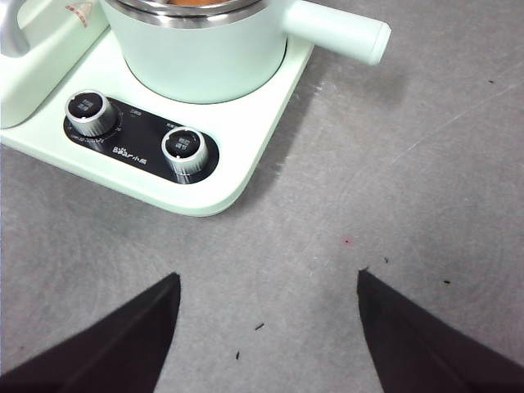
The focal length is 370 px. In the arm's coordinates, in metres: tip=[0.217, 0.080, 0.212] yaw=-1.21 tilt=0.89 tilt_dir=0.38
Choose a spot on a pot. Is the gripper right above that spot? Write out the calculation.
Pot: pixel (200, 58)
Going straight down, the gripper lands at: (274, 355)
Offset right in the picture ≈ -0.054 m
Offset up in the picture ≈ 0.189 m
Picture right, in the arm's axes = (cos(yaw), sin(yaw)) = (cos(-1.21), sin(-1.21)) = (0.353, -0.936)
Picture up, in the arm's axes = (-sin(yaw), cos(yaw)) = (0.936, 0.353)
Move = offset right · picture right + offset up · picture up = -0.054 · (0.353, -0.936) + 0.189 · (0.936, 0.353) = (0.158, 0.117) m
Goal = tip + move = (0.217, 0.080) + (0.158, 0.117) = (0.375, 0.197) m
Length of the move = √(0.158² + 0.117²) = 0.197 m
Lined up (within 0.02 m)? 0.197 ≥ 0.02, so no
